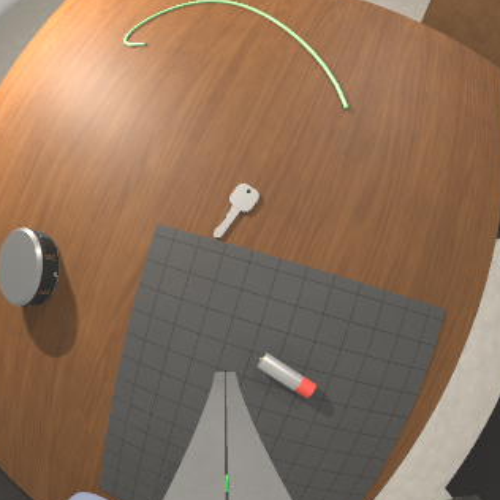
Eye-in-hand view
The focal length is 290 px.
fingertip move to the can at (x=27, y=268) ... Left by 0.202 metres, up by 0.051 metres, forward by 0.100 metres
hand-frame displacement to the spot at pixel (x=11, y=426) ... Left by 0.307 metres, down by 0.175 metres, forward by 0.114 metres
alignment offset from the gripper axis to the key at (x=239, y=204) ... Right by 0.013 metres, up by 0.105 metres
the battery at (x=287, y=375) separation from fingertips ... 0.079 metres
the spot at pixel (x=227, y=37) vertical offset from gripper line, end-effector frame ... Up by 0.319 metres
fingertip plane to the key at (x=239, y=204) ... 0.101 metres
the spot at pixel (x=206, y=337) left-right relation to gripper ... Left
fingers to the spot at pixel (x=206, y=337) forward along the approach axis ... 0.087 metres
